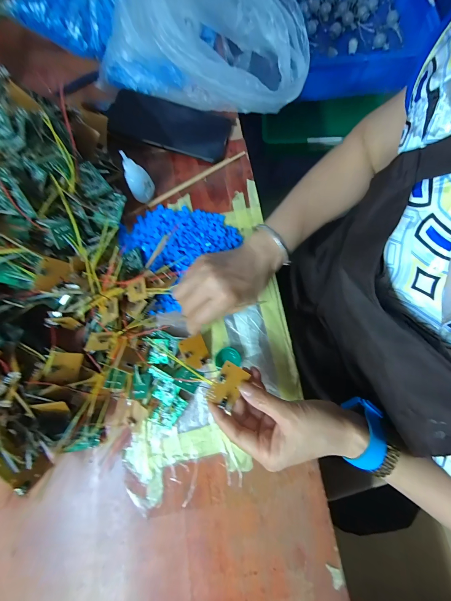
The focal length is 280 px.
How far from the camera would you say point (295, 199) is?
0.333 m

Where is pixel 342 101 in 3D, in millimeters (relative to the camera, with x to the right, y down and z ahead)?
(364, -617, 805)

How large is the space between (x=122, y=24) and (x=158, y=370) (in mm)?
460

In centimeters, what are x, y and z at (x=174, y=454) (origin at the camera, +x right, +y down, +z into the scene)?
(-6.0, 18.8, 34.9)

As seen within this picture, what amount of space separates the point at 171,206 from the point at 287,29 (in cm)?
31.3

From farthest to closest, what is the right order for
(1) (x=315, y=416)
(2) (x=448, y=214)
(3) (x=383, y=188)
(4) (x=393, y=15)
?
(4) (x=393, y=15) → (1) (x=315, y=416) → (3) (x=383, y=188) → (2) (x=448, y=214)

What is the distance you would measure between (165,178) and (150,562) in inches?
19.31

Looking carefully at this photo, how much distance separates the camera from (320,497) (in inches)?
12.92

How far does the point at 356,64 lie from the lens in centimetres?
68.6

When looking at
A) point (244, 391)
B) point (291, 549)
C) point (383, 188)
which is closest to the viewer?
point (383, 188)

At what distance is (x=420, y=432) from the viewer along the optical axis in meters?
0.221

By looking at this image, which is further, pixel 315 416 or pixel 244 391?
pixel 244 391

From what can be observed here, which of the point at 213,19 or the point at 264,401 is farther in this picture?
the point at 213,19

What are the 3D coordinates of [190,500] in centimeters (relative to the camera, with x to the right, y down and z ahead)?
(-3.9, 23.5, 33.8)

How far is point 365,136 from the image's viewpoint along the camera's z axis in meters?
0.309

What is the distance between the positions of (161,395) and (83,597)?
0.235 meters

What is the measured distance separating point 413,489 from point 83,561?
373 mm

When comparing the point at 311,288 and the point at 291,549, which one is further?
the point at 311,288

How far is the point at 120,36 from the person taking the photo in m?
0.383

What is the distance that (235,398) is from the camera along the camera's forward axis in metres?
0.290

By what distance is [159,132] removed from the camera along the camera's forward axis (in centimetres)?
47.0

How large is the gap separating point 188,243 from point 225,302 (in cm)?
12.3

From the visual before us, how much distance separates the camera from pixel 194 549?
0.330m
